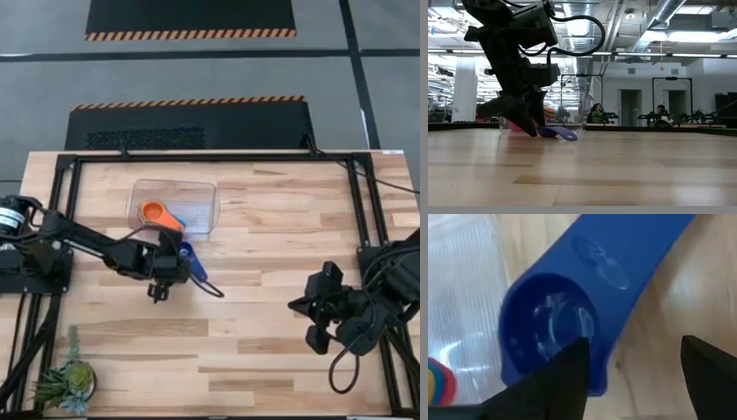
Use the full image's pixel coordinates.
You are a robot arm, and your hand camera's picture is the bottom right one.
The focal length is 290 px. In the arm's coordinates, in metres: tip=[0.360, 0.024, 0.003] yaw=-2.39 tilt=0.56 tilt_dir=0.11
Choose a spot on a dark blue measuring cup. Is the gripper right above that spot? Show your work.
Dark blue measuring cup: pixel (614, 270)
Where the gripper would land: (645, 343)
Offset right in the image ≈ -0.005 m
Offset up in the image ≈ 0.030 m
Image right, in the arm's axes = (cos(yaw), sin(yaw)) = (cos(-2.39), sin(-2.39)) = (-0.731, -0.683)
Image up, in the arm's axes = (-sin(yaw), cos(yaw)) = (0.683, -0.731)
Move = offset right * image right + offset up * image up = -0.005 * (-0.731, -0.683) + 0.030 * (0.683, -0.731) = (0.024, -0.019) m
New position = tip + move = (0.360, 0.024) + (0.024, -0.019) = (0.384, 0.005) m
Distance to move = sqrt(0.024^2 + (-0.019)^2) = 0.031 m
Lined up (within 0.02 m)? 0.031 >= 0.02, so no
